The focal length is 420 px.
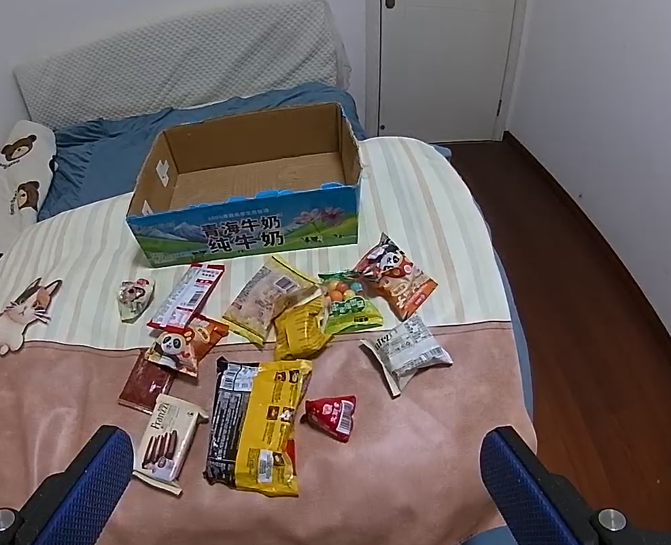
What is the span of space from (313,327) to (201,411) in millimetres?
172

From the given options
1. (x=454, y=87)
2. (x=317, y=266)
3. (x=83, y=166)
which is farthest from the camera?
(x=454, y=87)

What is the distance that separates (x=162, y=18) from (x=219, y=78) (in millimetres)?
404

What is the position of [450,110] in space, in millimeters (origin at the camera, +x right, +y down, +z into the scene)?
(652, -921, 2195)

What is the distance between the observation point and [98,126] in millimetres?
1626

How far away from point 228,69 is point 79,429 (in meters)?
1.700

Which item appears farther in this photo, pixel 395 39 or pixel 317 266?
pixel 395 39

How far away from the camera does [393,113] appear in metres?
2.151

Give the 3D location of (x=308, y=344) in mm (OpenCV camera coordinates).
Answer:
(-32, 87, 502)

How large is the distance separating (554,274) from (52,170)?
83.34 inches

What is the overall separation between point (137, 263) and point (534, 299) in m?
1.438

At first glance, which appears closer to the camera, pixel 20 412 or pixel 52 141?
pixel 20 412

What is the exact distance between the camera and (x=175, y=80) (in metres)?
1.679

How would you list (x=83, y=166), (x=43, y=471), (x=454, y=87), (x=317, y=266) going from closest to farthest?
1. (x=43, y=471)
2. (x=317, y=266)
3. (x=83, y=166)
4. (x=454, y=87)

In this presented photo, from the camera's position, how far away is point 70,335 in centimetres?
52.3

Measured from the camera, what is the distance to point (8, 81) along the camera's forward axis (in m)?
1.352

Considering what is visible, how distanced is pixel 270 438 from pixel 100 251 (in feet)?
1.474

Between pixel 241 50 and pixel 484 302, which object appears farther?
pixel 241 50

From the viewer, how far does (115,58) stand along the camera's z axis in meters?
1.530

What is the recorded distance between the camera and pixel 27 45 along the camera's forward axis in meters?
1.335

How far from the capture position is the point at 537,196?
199.7 cm

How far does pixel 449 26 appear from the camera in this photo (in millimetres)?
1814

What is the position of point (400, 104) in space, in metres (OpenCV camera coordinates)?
(0.352, -0.905, 2.117)
